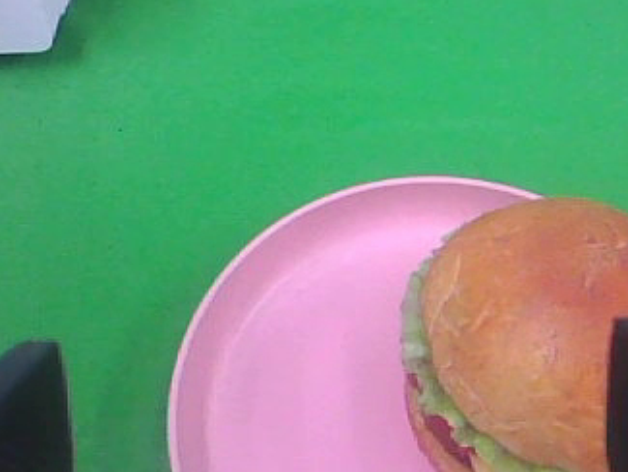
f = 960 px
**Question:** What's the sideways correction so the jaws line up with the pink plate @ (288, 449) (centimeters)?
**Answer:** 1.1 centimeters left

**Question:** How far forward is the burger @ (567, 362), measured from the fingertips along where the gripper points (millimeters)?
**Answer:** 155 millimeters

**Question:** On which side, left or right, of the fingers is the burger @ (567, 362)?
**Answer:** Right

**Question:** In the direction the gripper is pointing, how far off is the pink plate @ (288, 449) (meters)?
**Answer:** 0.213 meters

